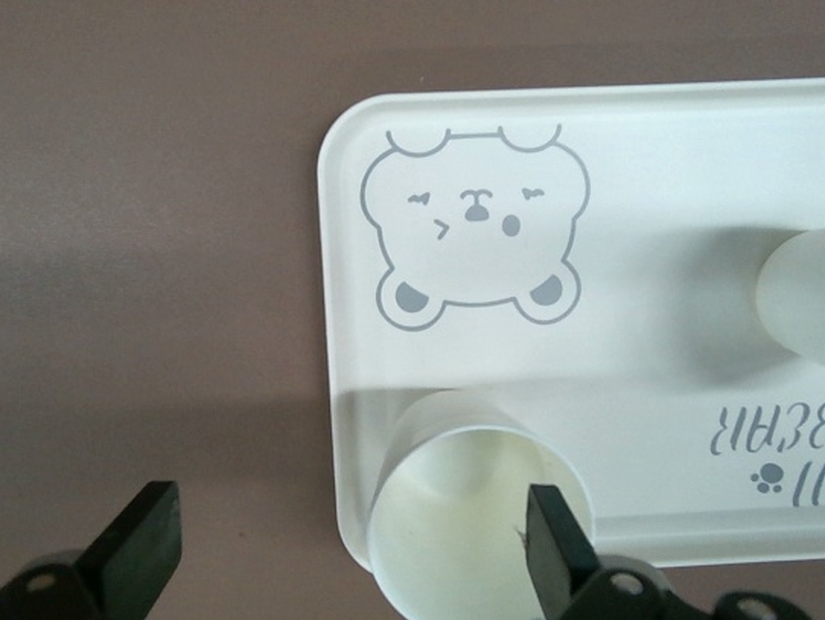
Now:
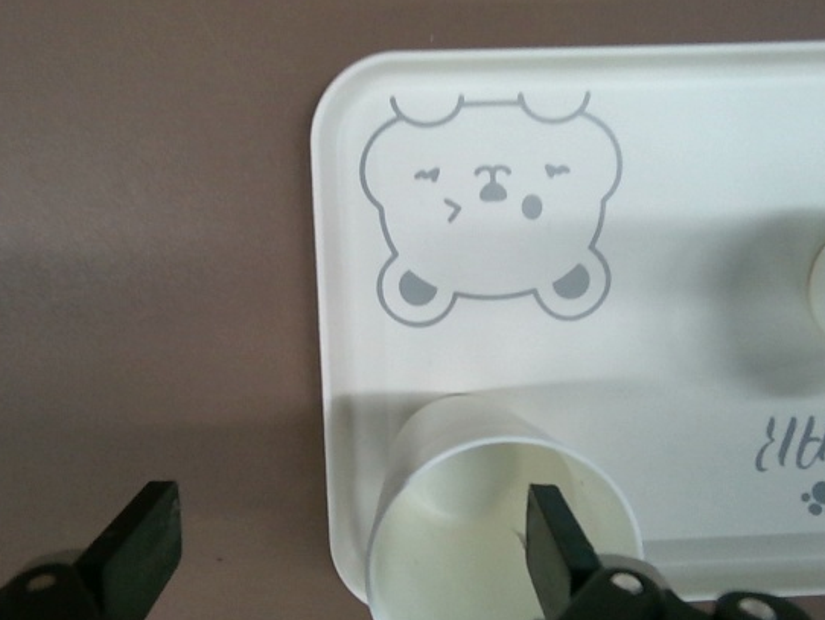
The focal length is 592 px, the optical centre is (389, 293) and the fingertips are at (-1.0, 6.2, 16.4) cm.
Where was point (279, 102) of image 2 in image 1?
[289, 137]
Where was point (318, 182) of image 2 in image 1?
[324, 207]
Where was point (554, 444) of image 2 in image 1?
[528, 433]
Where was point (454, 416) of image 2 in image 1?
[444, 408]
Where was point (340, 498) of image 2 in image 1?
[346, 481]
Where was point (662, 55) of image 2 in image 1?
[624, 93]
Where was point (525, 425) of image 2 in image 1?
[504, 416]
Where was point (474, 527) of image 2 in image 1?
[459, 503]
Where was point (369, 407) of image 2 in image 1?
[370, 400]
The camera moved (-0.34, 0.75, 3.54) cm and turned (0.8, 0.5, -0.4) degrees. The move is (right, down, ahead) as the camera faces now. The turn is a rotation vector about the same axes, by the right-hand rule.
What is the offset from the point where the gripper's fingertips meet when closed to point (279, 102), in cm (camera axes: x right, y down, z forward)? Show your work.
In image 1: (289, 137)
Lens distortion: small
With the camera's turn undone = (289, 137) rotated by (-0.8, -0.5, 0.4) degrees = (285, 145)
Shift in y = 145 − 102 = 43 px
Pixels from centre = 145 − 293 = -148 px
Depth = (focal length × move down − pixels from centre × move ahead) ÷ shift = (592 × 0.75 − (-148) × 3.54) ÷ 43 = (444 − (-523.92)) ÷ 43 = 967.92 ÷ 43 = 22.5 cm
Right of the camera = (x − centre x) × depth ÷ focal length = (279 − 389) × 22.5 ÷ 592 = -4.2 cm
Down from the camera = (y − centre y) × depth ÷ focal length = (102 − 293) × 22.5 ÷ 592 = -7.3 cm
From the fingertips = (right, down, depth) − fingertips = (-4.2, -7.3, 22.5) − (-1.0, 6.2, 16.4) = (-3.2, -13.5, 6.1) cm
If I closed now, would that point be between the fingertips? no
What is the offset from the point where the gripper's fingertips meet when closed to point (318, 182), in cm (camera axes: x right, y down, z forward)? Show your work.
In image 1: (324, 207)
Lens distortion: small
With the camera's turn undone = (324, 207) rotated by (-0.8, -0.5, 0.4) degrees = (319, 215)
Shift in y = 215 − 182 = 33 px
Pixels from centre = 215 − 293 = -78 px
Depth = (focal length × move down − pixels from centre × move ahead) ÷ shift = (592 × 0.75 − (-78) × 3.54) ÷ 33 = (444 − (-276.12)) ÷ 33 = 720.12 ÷ 33 = 21.8 cm
Right of the camera = (x − centre x) × depth ÷ focal length = (318 − 389) × 21.8 ÷ 592 = -2.6 cm
Down from the camera = (y − centre y) × depth ÷ focal length = (182 − 293) × 21.8 ÷ 592 = -4.1 cm
From the fingertips = (right, down, depth) − fingertips = (-2.6, -4.1, 21.8) − (-1.0, 6.2, 16.4) = (-1.6, -10.3, 5.4) cm
If I closed now, would that point be between the fingertips? no
